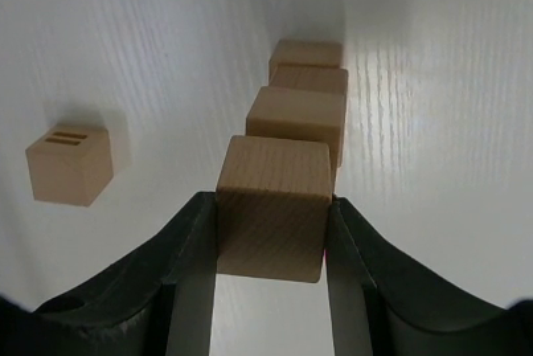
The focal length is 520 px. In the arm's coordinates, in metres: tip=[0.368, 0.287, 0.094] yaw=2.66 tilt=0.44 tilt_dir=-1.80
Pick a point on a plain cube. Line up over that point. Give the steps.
Plain cube: pixel (290, 52)
Going straight down, the gripper lands at: (268, 210)
Gap right in the image ≈ -0.002 m
Gap up in the image ≈ 0.021 m
Image right, in the arm's axes = (cos(yaw), sin(yaw)) = (cos(2.66), sin(2.66)) = (-0.886, 0.463)
Image up, in the arm's axes = (-sin(yaw), cos(yaw)) = (-0.463, -0.886)
Move = gap right × image right + gap up × image up = -0.002 × (-0.886, 0.463) + 0.021 × (-0.463, -0.886) = (-0.008, -0.020) m
Target = tip + move = (0.368, 0.287) + (-0.008, -0.020) = (0.360, 0.267) m
Distance to move = √((-0.008)² + (-0.020)²) = 0.022 m
Lined up to begin with (within 0.02 m)? 0.022 ≥ 0.02, so no
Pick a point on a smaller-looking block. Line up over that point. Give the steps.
Smaller-looking block: pixel (70, 160)
Going straight down, the gripper lands at: (268, 210)
Gap right in the image ≈ -0.108 m
Gap up in the image ≈ -0.033 m, ignoring height (the point only appears above the landing spot because of the viewpoint)
Image right, in the arm's axes = (cos(yaw), sin(yaw)) = (cos(2.66), sin(2.66)) = (-0.886, 0.463)
Image up, in the arm's axes = (-sin(yaw), cos(yaw)) = (-0.463, -0.886)
Move = gap right × image right + gap up × image up = -0.108 × (-0.886, 0.463) + (-0.033) × (-0.463, -0.886) = (0.111, -0.021) m
Target = tip + move = (0.368, 0.287) + (0.111, -0.021) = (0.479, 0.266) m
Distance to move = √(0.111² + (-0.021)²) = 0.113 m
Lined up to begin with (within 0.02 m)? 0.113 ≥ 0.02, so no
